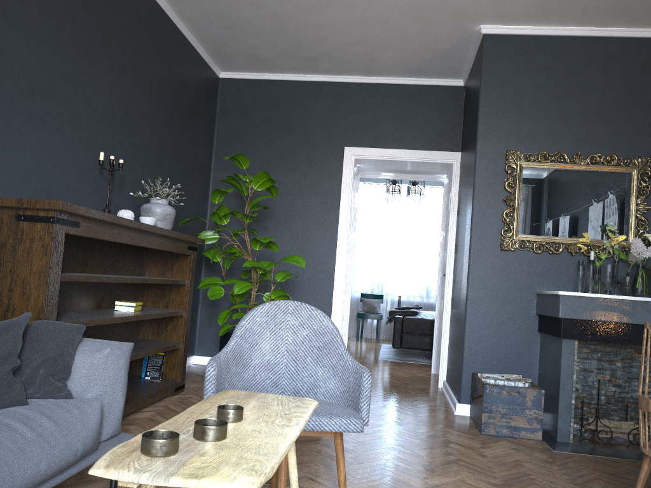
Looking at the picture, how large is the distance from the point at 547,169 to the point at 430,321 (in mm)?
3355

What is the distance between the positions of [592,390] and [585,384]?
67 mm

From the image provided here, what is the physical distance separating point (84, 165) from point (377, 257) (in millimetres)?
7020

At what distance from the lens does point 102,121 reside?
3.65 m

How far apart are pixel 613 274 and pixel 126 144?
3559mm

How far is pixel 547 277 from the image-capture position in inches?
167

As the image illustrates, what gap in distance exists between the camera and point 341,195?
5582mm

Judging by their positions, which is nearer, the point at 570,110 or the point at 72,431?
the point at 72,431

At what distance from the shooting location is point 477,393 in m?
3.91

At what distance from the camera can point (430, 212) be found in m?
10.0

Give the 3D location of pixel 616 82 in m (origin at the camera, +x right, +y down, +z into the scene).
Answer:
(2.21, -1.29, 4.27)

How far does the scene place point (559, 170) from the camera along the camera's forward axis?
4261 millimetres

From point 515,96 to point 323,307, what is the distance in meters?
2.59

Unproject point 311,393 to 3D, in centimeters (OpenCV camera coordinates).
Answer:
(-6, 60, 242)

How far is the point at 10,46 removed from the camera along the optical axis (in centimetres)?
277

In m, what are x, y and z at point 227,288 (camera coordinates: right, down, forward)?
(-0.99, 0.36, 5.70)

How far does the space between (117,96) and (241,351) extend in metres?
2.35

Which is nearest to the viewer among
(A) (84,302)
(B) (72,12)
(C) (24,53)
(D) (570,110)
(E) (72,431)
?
(E) (72,431)

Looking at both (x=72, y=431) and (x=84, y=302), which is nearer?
(x=72, y=431)

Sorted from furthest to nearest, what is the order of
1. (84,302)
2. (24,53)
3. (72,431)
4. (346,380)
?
1. (84,302)
2. (24,53)
3. (346,380)
4. (72,431)

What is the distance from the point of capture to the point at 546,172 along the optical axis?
168 inches

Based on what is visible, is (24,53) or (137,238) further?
(137,238)

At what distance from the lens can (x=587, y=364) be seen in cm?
413
